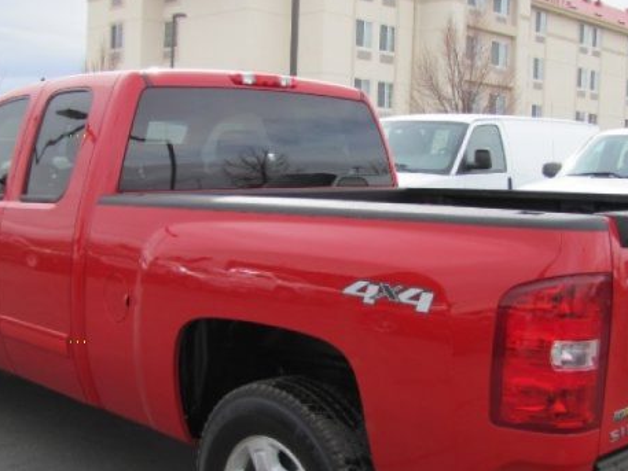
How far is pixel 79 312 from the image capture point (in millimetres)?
3976

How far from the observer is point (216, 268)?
10.7 ft

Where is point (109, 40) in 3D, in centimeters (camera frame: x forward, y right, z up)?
(5554, -1218, 1160)

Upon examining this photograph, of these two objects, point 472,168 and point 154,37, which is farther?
point 154,37

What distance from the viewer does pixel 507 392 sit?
2.47 metres

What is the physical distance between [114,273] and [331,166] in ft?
4.93

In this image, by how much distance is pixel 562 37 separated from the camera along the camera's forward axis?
6139 cm

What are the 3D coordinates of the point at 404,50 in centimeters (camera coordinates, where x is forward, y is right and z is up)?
(5140, 507, 1033)

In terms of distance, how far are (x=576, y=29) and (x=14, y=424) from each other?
62.4m

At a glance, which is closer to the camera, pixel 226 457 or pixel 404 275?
pixel 404 275

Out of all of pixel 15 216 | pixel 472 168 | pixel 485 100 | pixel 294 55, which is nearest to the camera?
pixel 15 216

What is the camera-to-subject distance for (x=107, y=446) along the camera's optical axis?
507cm

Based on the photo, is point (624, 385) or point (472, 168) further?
point (472, 168)

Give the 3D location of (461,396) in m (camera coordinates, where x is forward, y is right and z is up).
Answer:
(2.54, 0.41, -0.45)

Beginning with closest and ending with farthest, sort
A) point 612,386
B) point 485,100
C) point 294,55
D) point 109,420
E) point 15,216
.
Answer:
point 612,386
point 15,216
point 109,420
point 294,55
point 485,100

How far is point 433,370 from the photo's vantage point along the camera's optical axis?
2.59m

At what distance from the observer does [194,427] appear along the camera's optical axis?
3678mm

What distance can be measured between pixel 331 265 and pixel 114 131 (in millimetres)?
1626

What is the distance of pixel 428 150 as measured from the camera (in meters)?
11.8

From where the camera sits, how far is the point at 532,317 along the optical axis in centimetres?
242

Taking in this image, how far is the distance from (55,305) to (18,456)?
1223 mm

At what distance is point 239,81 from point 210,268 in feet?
4.96

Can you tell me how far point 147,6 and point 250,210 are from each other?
2067 inches
